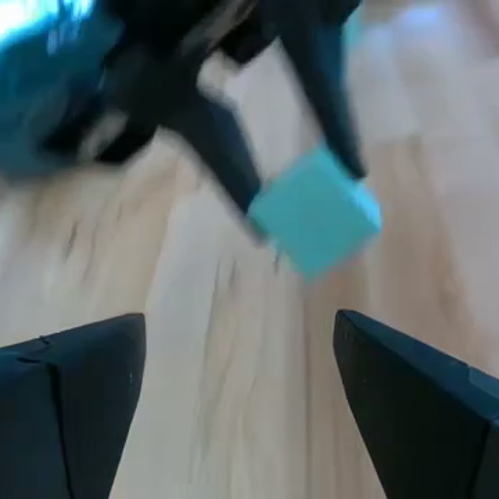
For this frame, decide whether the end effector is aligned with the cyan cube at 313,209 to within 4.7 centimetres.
yes
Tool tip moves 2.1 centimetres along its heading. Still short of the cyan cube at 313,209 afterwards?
yes
